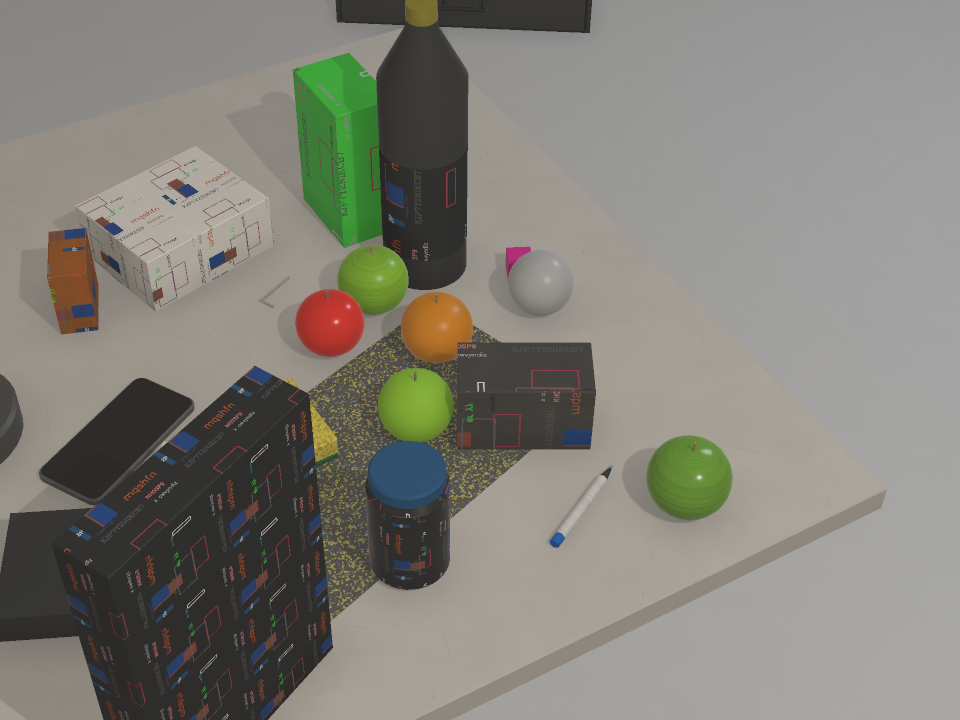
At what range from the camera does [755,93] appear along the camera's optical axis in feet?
9.930

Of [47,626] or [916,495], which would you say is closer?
[47,626]

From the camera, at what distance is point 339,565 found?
1.270 m

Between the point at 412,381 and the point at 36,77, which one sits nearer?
the point at 412,381

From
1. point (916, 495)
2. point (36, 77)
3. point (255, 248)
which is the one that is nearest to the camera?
point (255, 248)

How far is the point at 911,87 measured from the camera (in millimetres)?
3051

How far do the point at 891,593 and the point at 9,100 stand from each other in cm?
196.1

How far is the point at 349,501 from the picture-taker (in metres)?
1.322

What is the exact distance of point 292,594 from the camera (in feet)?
3.626

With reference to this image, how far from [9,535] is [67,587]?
0.343 metres

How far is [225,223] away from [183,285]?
77 millimetres

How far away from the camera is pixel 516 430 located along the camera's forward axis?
53.23 inches

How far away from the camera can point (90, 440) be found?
136.1 centimetres

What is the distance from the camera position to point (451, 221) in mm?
1481

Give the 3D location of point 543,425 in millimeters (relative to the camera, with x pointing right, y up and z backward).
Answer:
(58, -60, -1348)

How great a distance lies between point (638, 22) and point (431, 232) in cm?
188.6

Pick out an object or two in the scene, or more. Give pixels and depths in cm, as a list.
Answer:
- jar [408,515]: 117.9 cm
- box [340,146]: 148.7 cm

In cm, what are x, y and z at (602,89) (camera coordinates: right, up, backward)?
(25.2, 55.7, -302.9)
